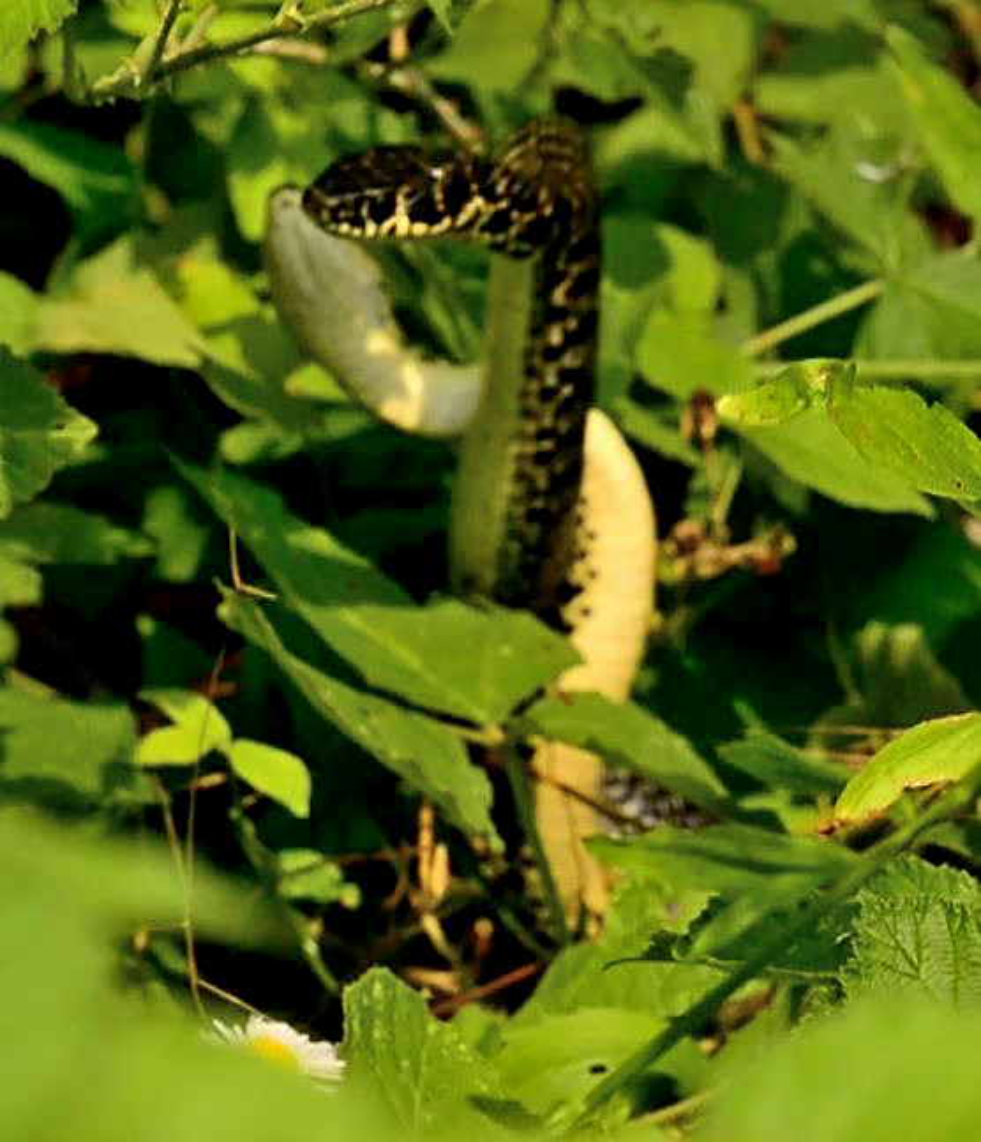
(1) How far away from the viewer does the plant stem seen at (535,839) sit? (in centimeters) A rough figure will do.
Solution: 60 centimeters
(2) Okay, and how long is the green leaf seen at (389,616)? (in centimeters) A rough figure will do.
Solution: 7 centimeters
(3) What depth would a depth sensor at the camera report for the green leaf seen at (389,616)? (in centimeters) A rough figure will do.
Solution: 58 centimeters
(4) Report the depth value at the thin branch seen at (814,316). (in centimeters) A rough figure will do.
Solution: 71 centimeters
(5) Give the depth of the sunlit leaf seen at (380,728) relative to the camera. (in centimeters) A rough figure will do.
Solution: 55 centimeters
